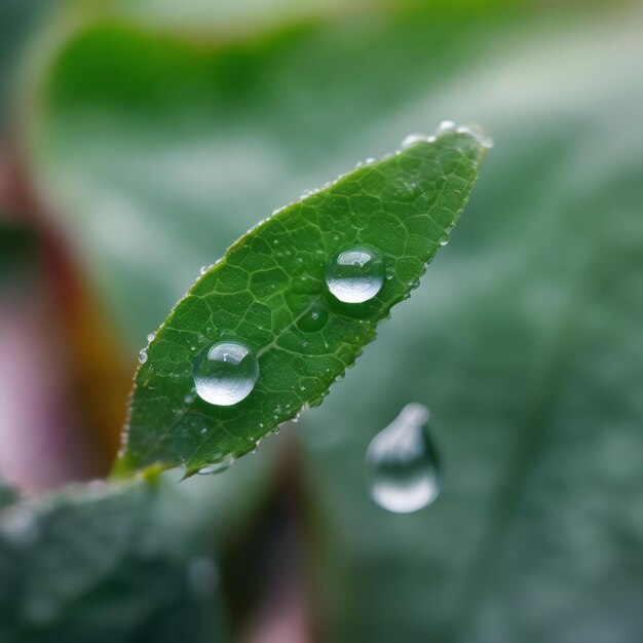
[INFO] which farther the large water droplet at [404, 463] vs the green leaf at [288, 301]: the large water droplet
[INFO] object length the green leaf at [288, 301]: 0.03 meters
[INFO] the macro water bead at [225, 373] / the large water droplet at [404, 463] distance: 0.03 meters
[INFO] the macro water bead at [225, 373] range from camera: 0.07 meters
